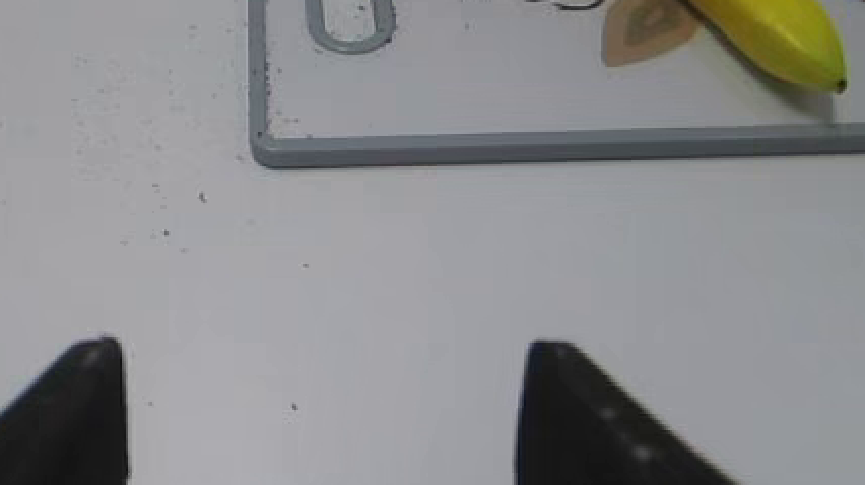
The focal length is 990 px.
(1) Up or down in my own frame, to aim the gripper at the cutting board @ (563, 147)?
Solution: down
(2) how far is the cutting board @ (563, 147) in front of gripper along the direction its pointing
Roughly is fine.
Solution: 29 cm
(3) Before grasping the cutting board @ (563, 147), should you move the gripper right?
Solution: yes
